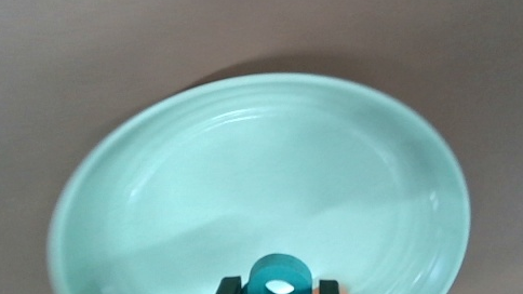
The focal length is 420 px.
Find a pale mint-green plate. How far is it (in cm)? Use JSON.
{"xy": [314, 169], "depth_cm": 20.2}
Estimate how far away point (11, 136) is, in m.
0.177
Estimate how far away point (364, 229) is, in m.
0.224
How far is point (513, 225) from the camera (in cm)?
24.6
